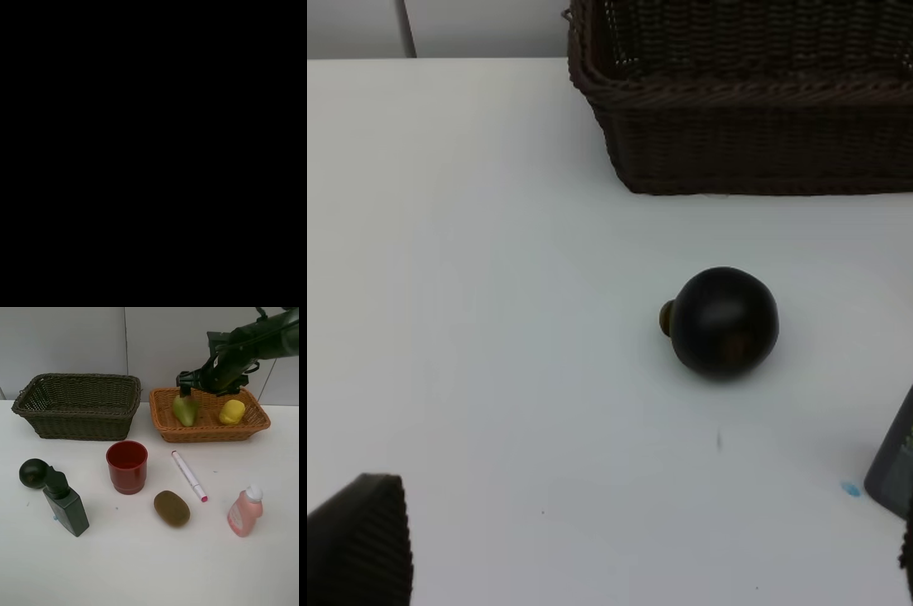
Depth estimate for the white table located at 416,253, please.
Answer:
47.0 centimetres.
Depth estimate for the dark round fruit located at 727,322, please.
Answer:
36.8 centimetres.
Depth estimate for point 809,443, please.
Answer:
37.7 centimetres.
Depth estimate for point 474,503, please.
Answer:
35.7 centimetres.
